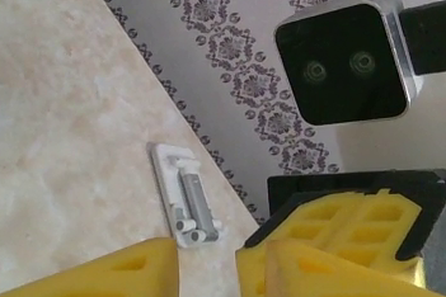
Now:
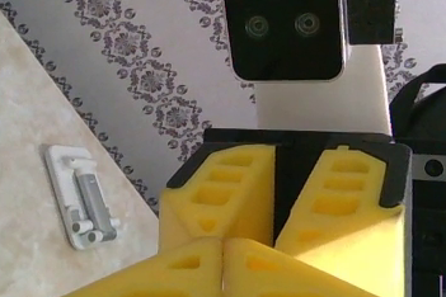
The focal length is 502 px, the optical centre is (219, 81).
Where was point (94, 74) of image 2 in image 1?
[198, 77]
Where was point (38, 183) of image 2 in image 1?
[145, 179]
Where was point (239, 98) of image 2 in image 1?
hidden
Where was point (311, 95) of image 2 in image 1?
moved
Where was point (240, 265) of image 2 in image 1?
on the gripper
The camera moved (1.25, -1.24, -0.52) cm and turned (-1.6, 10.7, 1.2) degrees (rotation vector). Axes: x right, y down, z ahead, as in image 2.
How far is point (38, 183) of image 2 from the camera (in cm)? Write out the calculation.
Same point in image 1: (145, 179)
Lens distortion: small
Without the rotation = (145, 179) rotated by (1.6, -10.7, -1.2) degrees = (48, 171)
Shift in y = 171 − 183 = -12 px
Pixels from centre = 171 − 81 = 90 px
Depth = (focal length × move down − pixels from centre × move ahead) ÷ shift = (502 × (-1.24) − 90 × (-0.52)) ÷ (-12) = (-622.48 − (-46.8)) ÷ (-12) = -575.68 ÷ (-12) = 48.0 cm
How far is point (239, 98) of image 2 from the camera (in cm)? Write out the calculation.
Same point in image 1: hidden, so can't triangulate
Depth ≈ 65.7 cm
